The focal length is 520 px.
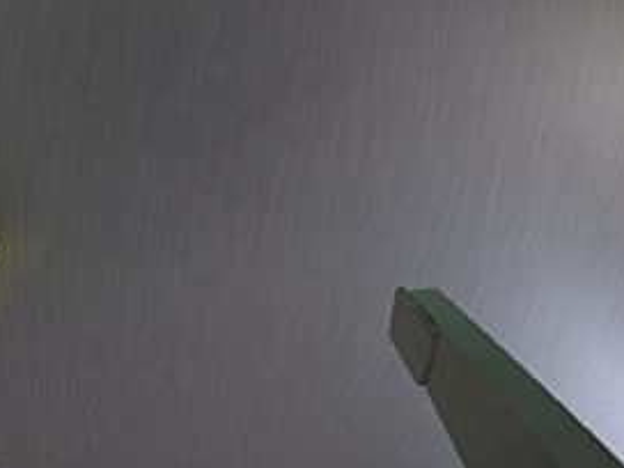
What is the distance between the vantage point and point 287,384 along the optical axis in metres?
0.18

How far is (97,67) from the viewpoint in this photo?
0.440 ft

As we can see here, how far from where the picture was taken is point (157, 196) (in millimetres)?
151

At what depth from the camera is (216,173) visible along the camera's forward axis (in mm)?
152

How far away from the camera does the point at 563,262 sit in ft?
0.61

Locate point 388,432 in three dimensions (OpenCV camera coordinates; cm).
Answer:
(3.4, 8.1, 20.2)

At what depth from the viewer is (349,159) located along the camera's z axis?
15.7cm

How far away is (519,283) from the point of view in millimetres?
186

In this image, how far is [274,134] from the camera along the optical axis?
150mm

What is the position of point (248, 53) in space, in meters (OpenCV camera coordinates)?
(-0.017, -0.052, 0.141)

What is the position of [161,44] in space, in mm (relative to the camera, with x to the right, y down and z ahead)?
(-42, -54, 135)

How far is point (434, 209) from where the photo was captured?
169 mm
